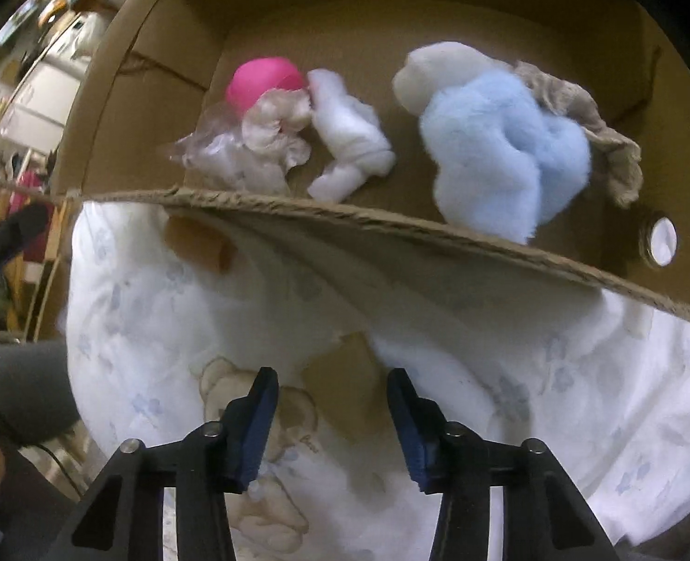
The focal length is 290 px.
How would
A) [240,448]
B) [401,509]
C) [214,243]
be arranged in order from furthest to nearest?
[214,243], [401,509], [240,448]

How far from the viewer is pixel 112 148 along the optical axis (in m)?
0.11

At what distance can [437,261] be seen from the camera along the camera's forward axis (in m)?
0.12

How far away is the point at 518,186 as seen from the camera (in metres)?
0.07

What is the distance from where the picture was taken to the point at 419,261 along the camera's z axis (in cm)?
12.5

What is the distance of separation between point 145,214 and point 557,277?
26.5 centimetres

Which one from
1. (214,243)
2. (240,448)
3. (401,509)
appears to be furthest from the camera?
(214,243)

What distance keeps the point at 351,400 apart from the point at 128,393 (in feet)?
0.57

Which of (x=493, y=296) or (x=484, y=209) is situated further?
(x=493, y=296)

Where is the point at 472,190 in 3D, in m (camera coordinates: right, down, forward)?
(0.034, -0.024, 0.068)

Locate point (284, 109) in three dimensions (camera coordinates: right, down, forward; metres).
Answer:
(-0.027, -0.082, 0.116)

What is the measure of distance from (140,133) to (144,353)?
14.9cm

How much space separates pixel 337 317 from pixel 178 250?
0.367ft

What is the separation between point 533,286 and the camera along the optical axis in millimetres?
114

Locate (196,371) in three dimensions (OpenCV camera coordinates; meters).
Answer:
(-0.088, 0.053, 0.146)

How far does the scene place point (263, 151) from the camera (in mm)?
121

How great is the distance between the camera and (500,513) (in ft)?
0.31

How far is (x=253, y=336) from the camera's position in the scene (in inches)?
5.60

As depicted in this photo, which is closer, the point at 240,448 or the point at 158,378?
the point at 240,448

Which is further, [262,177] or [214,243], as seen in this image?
[214,243]

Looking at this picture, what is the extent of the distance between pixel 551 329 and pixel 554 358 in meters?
0.01

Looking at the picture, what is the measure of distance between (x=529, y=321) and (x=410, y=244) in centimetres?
6.8

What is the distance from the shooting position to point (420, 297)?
0.12m
